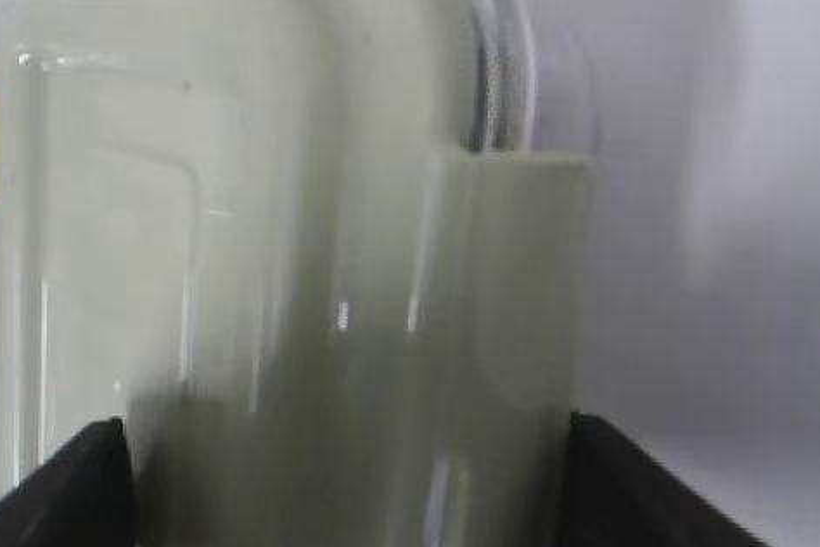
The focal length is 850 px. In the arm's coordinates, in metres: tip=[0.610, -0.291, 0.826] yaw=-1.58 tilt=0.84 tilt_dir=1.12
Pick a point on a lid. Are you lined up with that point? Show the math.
Lid: at (298, 260)
Going straight down, the gripper lands at: (343, 475)
Gap right in the picture ≈ 0.008 m (measured parallel to the ground, though from here the point appears left of the landing spot)
Gap up in the picture ≈ 0.032 m
Picture right, in the arm's axes = (cos(yaw), sin(yaw)) = (cos(-1.58), sin(-1.58)) = (-0.009, -1.000)
Picture up, in the arm's axes = (-sin(yaw), cos(yaw)) = (1.000, -0.009)
Move = gap right × picture right + gap up × picture up = 0.008 × (-0.009, -1.000) + 0.032 × (1.000, -0.009) = (0.032, -0.008) m
Target = tip + move = (0.610, -0.291) + (0.032, -0.008) = (0.642, -0.299) m
Distance to move = √(0.032² + (-0.008)²) = 0.033 m
Lined up (within 0.02 m)? 0.033 ≥ 0.02, so no
